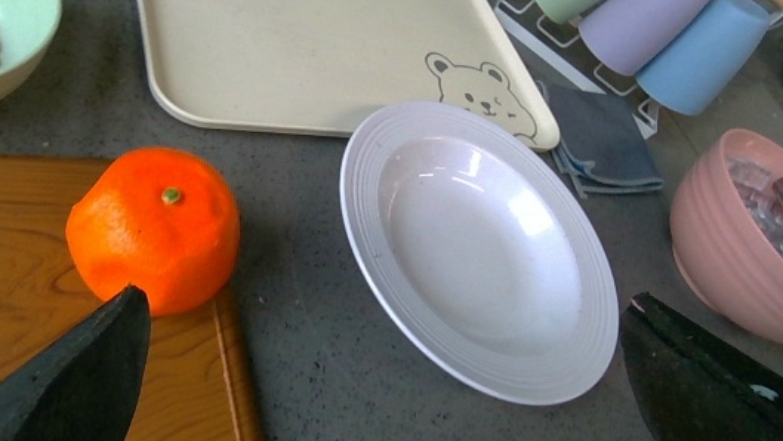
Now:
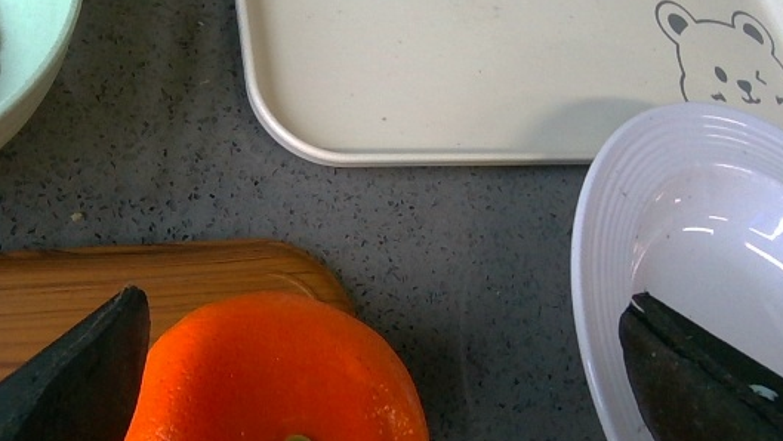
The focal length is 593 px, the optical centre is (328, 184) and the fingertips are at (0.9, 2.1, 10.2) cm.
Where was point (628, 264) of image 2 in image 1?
[384, 187]
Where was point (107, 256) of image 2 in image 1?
[64, 159]
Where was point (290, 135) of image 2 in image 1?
[176, 107]
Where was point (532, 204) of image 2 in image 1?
[332, 161]
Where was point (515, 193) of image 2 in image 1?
[321, 153]
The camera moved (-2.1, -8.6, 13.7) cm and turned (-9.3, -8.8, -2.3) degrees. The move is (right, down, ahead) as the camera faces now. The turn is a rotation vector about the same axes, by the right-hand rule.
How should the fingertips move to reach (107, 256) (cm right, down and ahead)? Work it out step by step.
In image 1: (64, 159)
Lens distortion: small
Corrected for the turn = (64, 159) rotated by (9.3, 8.8, 2.3) degrees = (166, 56)
Disparity in y = 56 - 256 = -200 px
Pixels from centre = 56 - 184 = -128 px
Depth = (focal length * move down - pixels from centre * move ahead) / disparity = (593 * (-8.6) - (-128) * 13.7) / (-200) = (-5099.8 - (-1753.6)) / (-200) = -3346.2 / (-200) = 16.7 cm
Right of the camera = (x - centre x) * depth / focal length = (107 - 328) * 16.7 / 593 = -6.2 cm
Down from the camera = (y - centre y) * depth / focal length = (256 - 184) * 16.7 / 593 = 2.0 cm
From the fingertips = (right, down, depth) - fingertips = (-6.2, 2.0, 16.7) - (0.9, 2.1, 10.2) = (-7.1, -0.1, 6.5) cm
If I closed now, would that point be between the fingertips? no
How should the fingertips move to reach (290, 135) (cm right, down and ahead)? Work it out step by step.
In image 1: (176, 107)
Lens distortion: small
Corrected for the turn = (176, 107) rotated by (9.3, 8.8, 2.3) degrees = (272, 5)
Disparity in y = 5 - 135 = -130 px
Pixels from centre = 5 - 184 = -179 px
Depth = (focal length * move down - pixels from centre * move ahead) / disparity = (593 * (-8.6) - (-179) * 13.7) / (-130) = (-5099.8 - (-2452.3)) / (-130) = -2647.5 / (-130) = 20.4 cm
Right of the camera = (x - centre x) * depth / focal length = (290 - 328) * 20.4 / 593 = -1.3 cm
Down from the camera = (y - centre y) * depth / focal length = (135 - 184) * 20.4 / 593 = -1.7 cm
From the fingertips = (right, down, depth) - fingertips = (-1.3, -1.7, 20.4) - (0.9, 2.1, 10.2) = (-2.2, -3.8, 10.2) cm
If I closed now, would that point be between the fingertips? no
